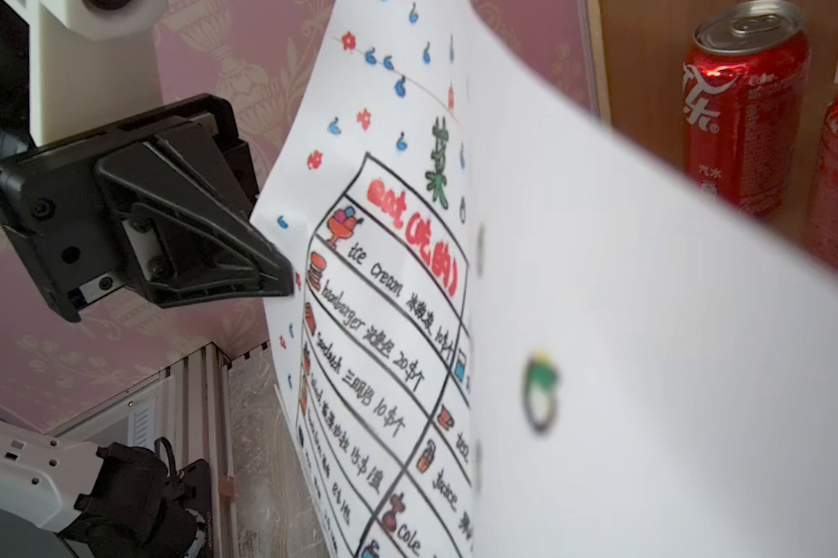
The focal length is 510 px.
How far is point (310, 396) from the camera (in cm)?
19.2
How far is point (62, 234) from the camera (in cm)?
19.8
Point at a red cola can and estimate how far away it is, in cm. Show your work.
Location: (743, 78)
Edge pixels: (682, 91), (799, 114)
Span in pixels = √((799 − 682)² + (114 − 91)²) = 119 px
Physical span ≈ 6.6 cm
Depth = focal length × physical span ÷ span in pixels = 510 × 6.6 ÷ 119 = 28.3 cm
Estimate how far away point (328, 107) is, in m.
0.175
